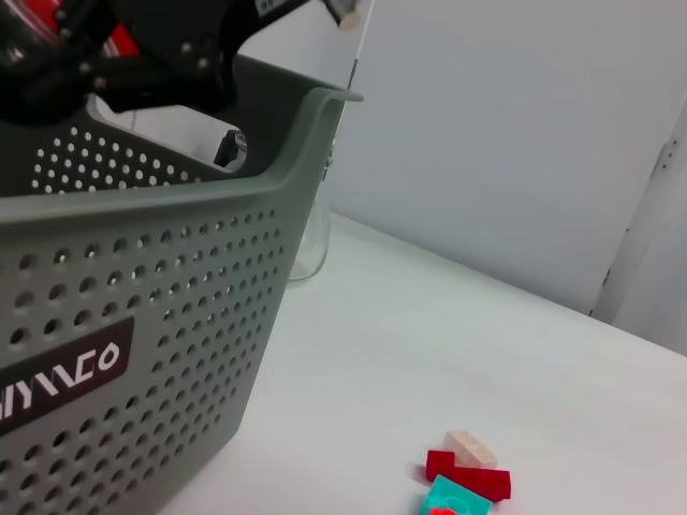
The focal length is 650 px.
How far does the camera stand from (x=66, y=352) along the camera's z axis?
184mm

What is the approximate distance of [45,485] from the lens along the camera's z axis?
20.0cm

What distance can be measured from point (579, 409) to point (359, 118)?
1.614 ft

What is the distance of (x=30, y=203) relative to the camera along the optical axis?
15.0 centimetres

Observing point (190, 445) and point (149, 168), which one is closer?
point (190, 445)

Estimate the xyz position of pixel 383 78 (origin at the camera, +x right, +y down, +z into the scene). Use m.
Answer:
(0.061, -0.237, 0.846)

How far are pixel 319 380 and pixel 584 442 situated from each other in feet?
0.643

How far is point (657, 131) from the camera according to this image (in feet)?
2.472

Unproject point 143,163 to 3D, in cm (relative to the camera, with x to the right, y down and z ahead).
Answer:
(-11.3, -5.8, 38.5)

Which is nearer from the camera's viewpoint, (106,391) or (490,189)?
(106,391)

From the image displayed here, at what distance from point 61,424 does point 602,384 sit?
0.505 m

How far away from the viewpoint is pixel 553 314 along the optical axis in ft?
2.430

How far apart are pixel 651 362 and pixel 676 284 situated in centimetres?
15.2

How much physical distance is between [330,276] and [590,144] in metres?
0.366

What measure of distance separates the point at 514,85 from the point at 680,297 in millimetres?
321

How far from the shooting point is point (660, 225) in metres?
0.774

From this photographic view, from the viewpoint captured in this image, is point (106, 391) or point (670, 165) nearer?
point (106, 391)

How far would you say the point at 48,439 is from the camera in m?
0.193

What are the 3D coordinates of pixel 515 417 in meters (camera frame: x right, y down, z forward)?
(0.130, 0.113, 0.476)

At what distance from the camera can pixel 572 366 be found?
0.606 m

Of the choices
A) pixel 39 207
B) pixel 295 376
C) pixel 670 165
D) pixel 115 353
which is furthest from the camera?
pixel 670 165

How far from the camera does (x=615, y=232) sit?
79.1 centimetres

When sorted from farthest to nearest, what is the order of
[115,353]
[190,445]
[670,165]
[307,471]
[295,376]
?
[670,165]
[295,376]
[307,471]
[190,445]
[115,353]
